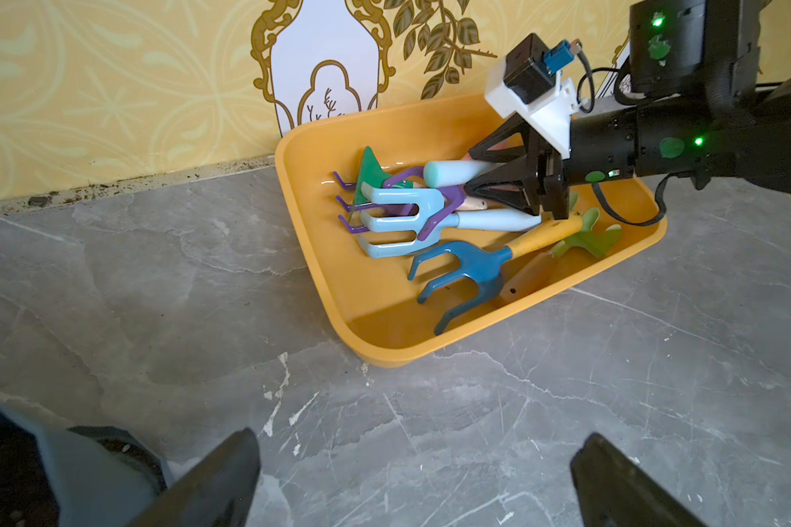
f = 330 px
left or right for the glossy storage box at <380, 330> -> left
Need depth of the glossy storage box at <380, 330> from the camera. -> 0.307 m
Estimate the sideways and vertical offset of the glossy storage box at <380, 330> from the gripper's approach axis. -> 0.027 m to the left; 0.103 m down
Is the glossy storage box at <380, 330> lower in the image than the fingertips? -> no
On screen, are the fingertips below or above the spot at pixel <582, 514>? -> above
